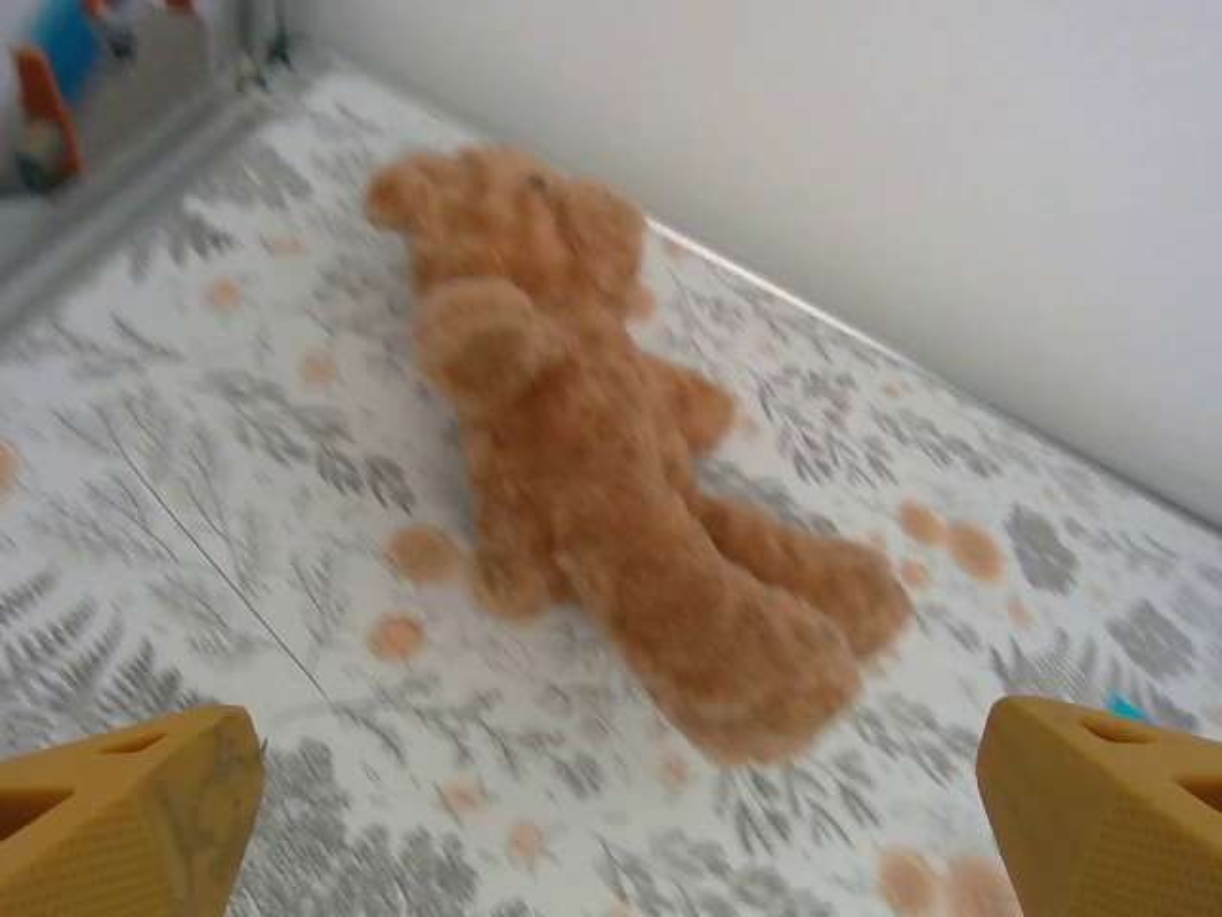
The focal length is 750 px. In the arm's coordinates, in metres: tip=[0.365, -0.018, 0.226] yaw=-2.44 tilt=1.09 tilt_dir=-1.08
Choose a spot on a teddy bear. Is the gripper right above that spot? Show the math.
Teddy bear: pixel (739, 663)
Spot straight below the gripper: (395, 894)
Error right in the image: about 0.085 m
Error up in the image: about 0.058 m
Image right, in the arm's axes = (cos(yaw), sin(yaw)) = (cos(-2.44), sin(-2.44)) = (-0.764, -0.645)
Image up, in the arm's axes = (-sin(yaw), cos(yaw)) = (0.645, -0.764)
Move = error right * image right + error up * image up = 0.085 * (-0.764, -0.645) + 0.058 * (0.645, -0.764) = (-0.028, -0.099) m
Goal = tip + move = (0.365, -0.018) + (-0.028, -0.099) = (0.337, -0.117) m
Distance to move = sqrt((-0.028)^2 + (-0.099)^2) = 0.103 m
Lined up (within 0.02 m)? 0.103 >= 0.02, so no
